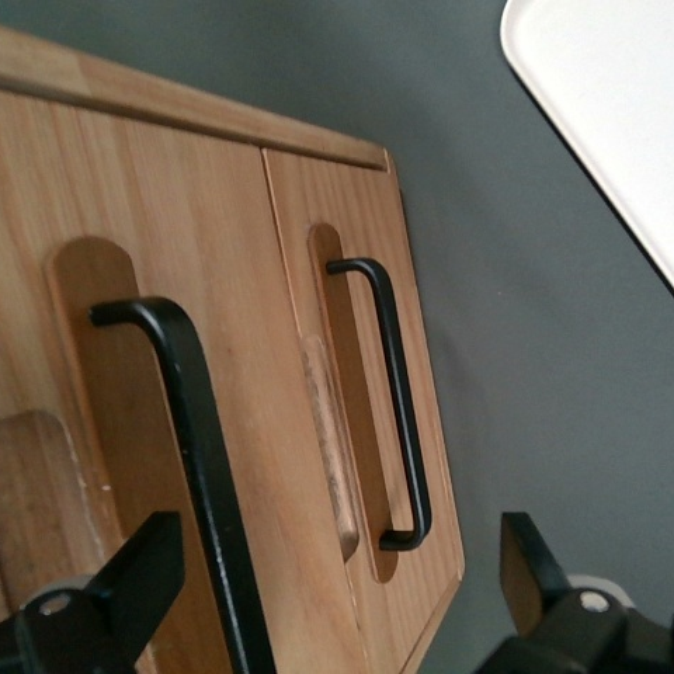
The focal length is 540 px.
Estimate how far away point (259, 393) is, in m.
0.24
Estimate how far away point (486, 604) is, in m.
0.45
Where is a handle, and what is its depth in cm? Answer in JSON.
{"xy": [163, 322], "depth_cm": 15.2}
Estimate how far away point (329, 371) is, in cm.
29.3
